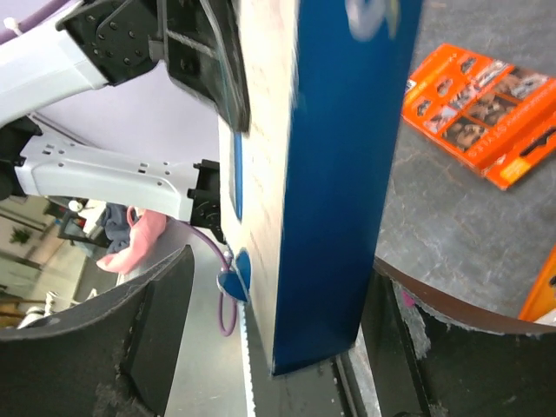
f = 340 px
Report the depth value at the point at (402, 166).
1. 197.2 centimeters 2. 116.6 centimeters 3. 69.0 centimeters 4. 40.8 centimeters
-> 4
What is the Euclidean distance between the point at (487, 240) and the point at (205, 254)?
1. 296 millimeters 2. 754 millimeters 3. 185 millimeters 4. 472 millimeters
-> 4
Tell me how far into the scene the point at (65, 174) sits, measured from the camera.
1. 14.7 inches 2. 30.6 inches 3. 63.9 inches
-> 1
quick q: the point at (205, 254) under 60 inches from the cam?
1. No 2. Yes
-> 2
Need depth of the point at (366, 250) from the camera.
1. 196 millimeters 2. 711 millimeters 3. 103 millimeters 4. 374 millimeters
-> 3
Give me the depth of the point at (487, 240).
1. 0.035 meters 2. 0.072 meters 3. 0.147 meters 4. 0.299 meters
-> 4
